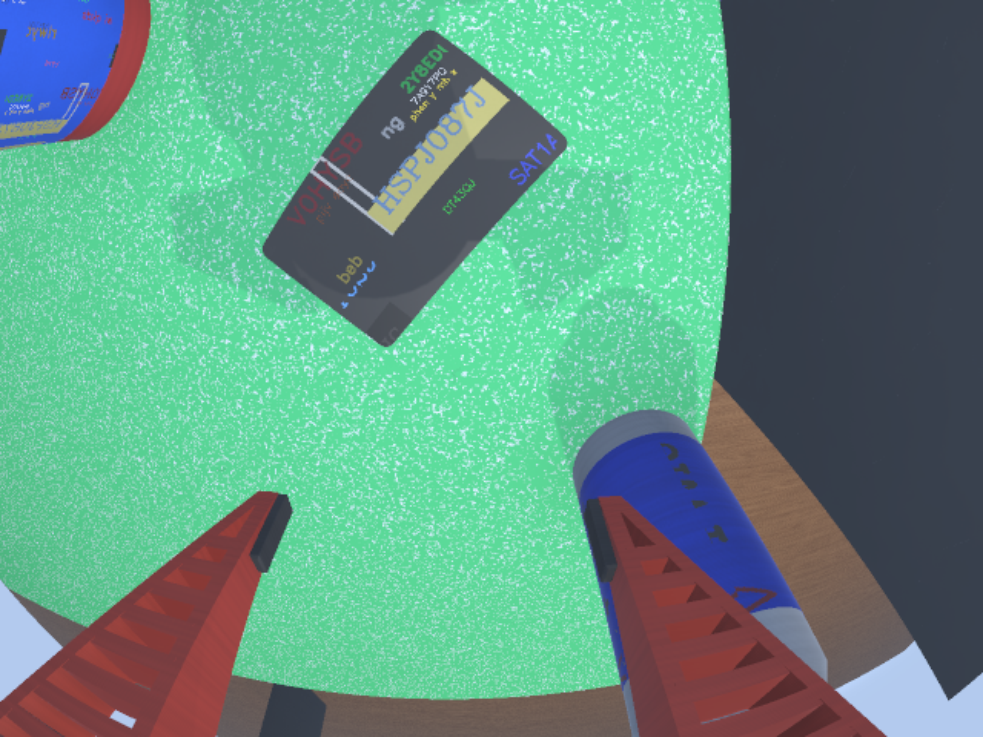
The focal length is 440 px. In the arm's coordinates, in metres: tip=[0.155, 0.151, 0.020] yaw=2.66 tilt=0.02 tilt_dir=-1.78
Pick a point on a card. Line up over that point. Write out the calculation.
Card: at (410, 186)
Where the gripper would land: (451, 371)
Offset right in the picture ≈ -0.010 m
Offset up in the picture ≈ 0.060 m
Picture right, in the arm's axes = (cos(yaw), sin(yaw)) = (cos(2.66), sin(2.66)) = (-0.886, 0.463)
Picture up, in the arm's axes = (-sin(yaw), cos(yaw)) = (-0.463, -0.886)
Move = offset right × picture right + offset up × picture up = -0.010 × (-0.886, 0.463) + 0.060 × (-0.463, -0.886) = (-0.019, -0.058) m
Target = tip + move = (0.155, 0.151) + (-0.019, -0.058) = (0.136, 0.093) m
Length of the move = √((-0.019)² + (-0.058)²) = 0.061 m
Lined up already (within 0.02 m)? 0.061 ≥ 0.02, so no
